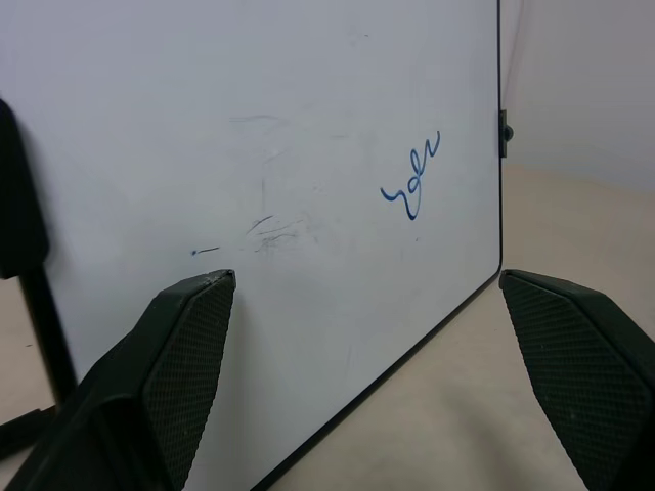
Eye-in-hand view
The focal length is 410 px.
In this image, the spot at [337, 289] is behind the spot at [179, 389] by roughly 8 cm.
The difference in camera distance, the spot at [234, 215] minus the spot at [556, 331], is 3 cm.
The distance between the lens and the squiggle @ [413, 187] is 18 cm.
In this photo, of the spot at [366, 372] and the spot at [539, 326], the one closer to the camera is the spot at [539, 326].
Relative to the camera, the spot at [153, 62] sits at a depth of 9 cm.
